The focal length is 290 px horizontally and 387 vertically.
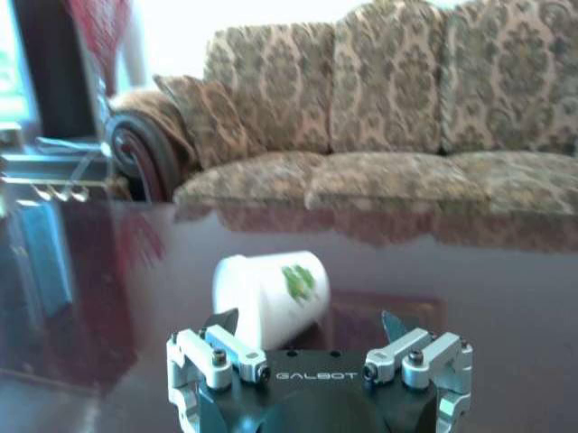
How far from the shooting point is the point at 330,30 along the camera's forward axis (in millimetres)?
1523

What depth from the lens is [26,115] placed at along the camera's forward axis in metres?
1.920

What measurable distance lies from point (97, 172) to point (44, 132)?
36.60 inches

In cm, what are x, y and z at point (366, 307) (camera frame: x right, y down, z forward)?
(8.9, 7.5, 34.6)

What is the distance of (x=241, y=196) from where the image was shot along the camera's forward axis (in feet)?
3.551

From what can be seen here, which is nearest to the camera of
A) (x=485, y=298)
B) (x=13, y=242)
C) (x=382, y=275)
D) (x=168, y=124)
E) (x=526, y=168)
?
(x=485, y=298)

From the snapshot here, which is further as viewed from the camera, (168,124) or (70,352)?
(168,124)

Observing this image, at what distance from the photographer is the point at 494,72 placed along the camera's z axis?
129.1 cm

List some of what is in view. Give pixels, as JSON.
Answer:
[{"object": "cup", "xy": [267, 299]}]

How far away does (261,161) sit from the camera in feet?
4.282

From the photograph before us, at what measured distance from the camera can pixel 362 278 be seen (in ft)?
1.313

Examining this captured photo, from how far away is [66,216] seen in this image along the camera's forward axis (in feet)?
2.221

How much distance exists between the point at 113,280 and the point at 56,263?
5.54 inches

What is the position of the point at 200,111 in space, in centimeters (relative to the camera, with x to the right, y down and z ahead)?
(-40.1, -36.6, 128.9)

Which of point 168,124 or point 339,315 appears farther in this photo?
point 168,124

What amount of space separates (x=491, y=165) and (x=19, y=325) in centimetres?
134.7

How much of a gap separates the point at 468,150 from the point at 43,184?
2.083 m

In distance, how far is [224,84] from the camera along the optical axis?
64.11 inches
